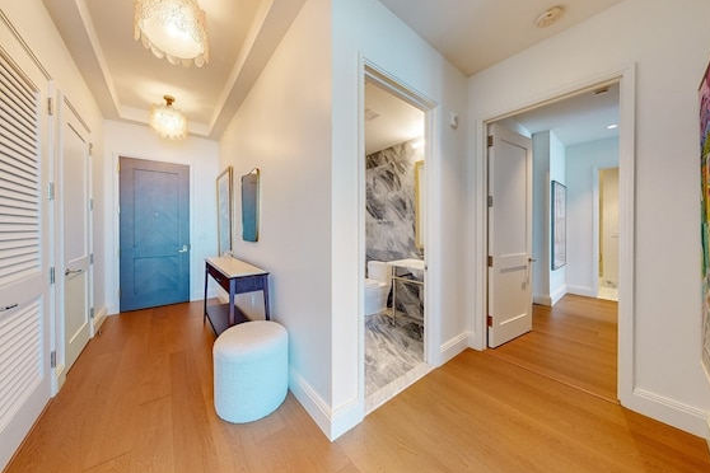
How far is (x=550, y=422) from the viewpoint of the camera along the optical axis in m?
1.63

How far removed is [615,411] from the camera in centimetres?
174

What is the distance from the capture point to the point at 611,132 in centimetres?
389

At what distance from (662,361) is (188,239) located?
5.02 metres

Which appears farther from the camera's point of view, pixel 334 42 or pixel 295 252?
pixel 295 252

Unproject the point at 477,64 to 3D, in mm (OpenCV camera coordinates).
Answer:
(1094, -1559, 2316)

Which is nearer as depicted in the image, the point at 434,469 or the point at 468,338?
the point at 434,469

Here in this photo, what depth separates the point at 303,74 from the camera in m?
1.67

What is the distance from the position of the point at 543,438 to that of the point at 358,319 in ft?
3.93

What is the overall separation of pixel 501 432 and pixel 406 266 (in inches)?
69.5

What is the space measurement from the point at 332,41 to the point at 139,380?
107 inches

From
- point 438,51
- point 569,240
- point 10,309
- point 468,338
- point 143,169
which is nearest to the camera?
point 10,309

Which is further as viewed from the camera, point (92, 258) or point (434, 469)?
point (92, 258)

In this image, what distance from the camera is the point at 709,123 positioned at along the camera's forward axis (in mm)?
1264

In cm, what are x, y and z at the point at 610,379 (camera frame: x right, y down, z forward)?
(192, 107, 207)

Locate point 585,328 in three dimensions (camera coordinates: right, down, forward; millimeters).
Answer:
(2620, 1042, 3094)

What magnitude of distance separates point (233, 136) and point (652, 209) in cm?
390

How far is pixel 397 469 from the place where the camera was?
1.30 metres

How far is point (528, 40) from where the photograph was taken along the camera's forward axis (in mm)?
2025

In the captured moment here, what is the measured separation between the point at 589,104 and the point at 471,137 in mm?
1675

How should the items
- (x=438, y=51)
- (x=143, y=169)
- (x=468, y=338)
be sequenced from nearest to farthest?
(x=438, y=51)
(x=468, y=338)
(x=143, y=169)

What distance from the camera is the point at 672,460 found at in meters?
1.40

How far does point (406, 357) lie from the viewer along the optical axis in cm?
238
